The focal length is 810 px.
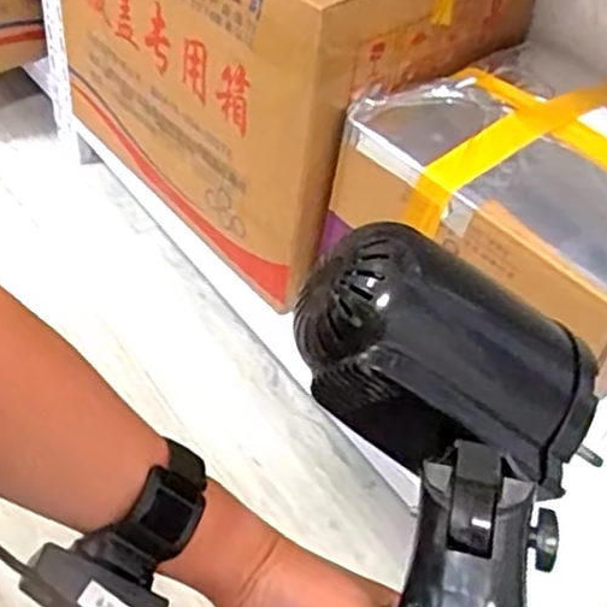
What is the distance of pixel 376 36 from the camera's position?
0.856 m

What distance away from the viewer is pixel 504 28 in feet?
3.333

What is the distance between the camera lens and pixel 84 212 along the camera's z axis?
1.447m

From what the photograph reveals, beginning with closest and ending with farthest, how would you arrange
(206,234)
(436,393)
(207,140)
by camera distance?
(436,393)
(207,140)
(206,234)

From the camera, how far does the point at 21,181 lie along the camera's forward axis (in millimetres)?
1513

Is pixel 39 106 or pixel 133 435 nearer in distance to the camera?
pixel 133 435

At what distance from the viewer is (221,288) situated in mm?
1220

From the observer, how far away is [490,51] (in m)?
1.051

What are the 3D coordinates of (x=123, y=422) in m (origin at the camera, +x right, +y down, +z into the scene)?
(-0.092, 0.060, 0.411)

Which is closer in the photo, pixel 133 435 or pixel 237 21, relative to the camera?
pixel 133 435

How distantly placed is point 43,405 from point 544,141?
64.8 cm

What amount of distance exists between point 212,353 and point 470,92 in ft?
1.909

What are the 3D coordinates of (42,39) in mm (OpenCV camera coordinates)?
(-462, -469, 1363)

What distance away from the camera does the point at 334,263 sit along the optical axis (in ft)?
1.595

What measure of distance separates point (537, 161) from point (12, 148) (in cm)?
106.3

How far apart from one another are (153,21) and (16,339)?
0.723 m

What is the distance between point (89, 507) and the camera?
0.397 meters

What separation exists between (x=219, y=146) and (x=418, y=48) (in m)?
0.271

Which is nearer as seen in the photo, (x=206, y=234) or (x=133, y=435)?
(x=133, y=435)

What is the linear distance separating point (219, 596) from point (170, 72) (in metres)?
0.753

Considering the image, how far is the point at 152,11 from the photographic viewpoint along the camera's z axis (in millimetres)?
992

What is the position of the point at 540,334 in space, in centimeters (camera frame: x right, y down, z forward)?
(13.9, 1.7, 50.7)

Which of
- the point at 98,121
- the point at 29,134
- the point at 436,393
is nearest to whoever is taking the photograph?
the point at 436,393
